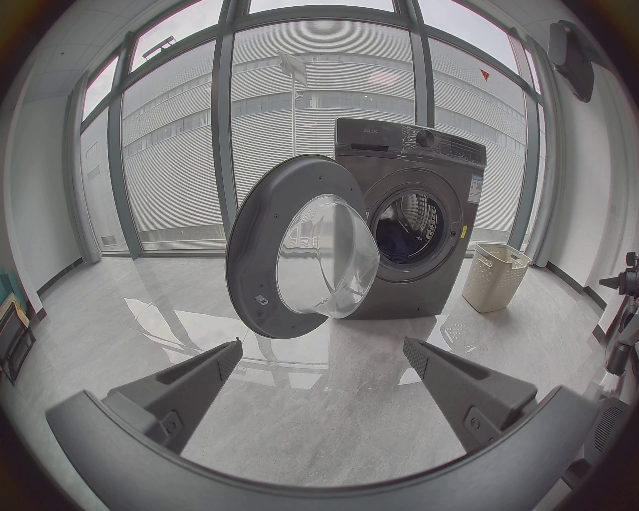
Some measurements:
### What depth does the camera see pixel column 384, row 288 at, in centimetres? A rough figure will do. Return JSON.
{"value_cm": 71}

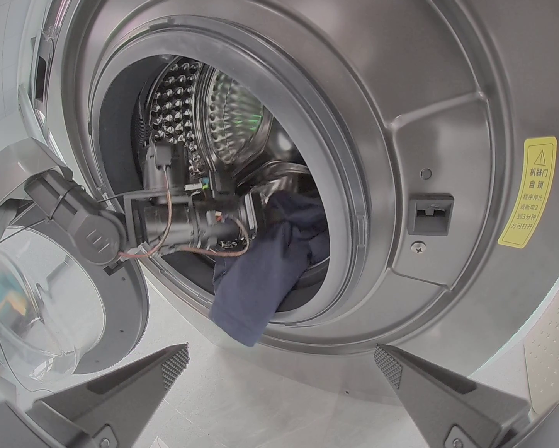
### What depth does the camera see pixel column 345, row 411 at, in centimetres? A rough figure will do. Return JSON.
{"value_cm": 31}

